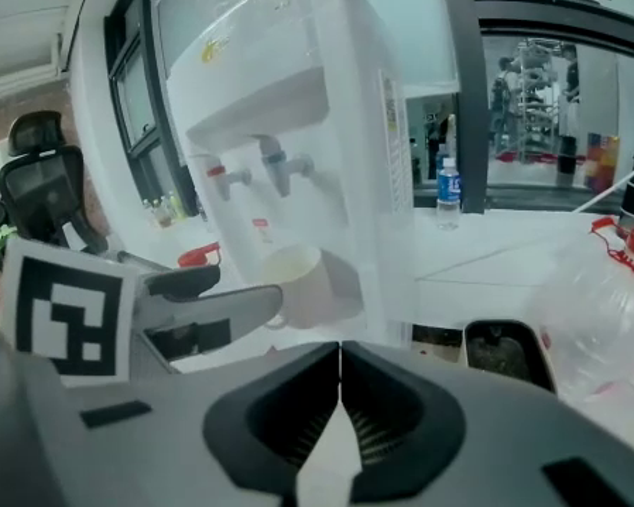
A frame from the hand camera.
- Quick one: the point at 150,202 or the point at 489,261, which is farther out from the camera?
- the point at 150,202
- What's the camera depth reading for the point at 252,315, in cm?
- 15.7 centimetres
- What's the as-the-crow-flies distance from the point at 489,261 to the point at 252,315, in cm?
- 54.9 centimetres
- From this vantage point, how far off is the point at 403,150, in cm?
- 29.3 centimetres
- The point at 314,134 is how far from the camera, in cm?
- 20.2 centimetres
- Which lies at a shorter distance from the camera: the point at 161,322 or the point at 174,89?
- the point at 161,322
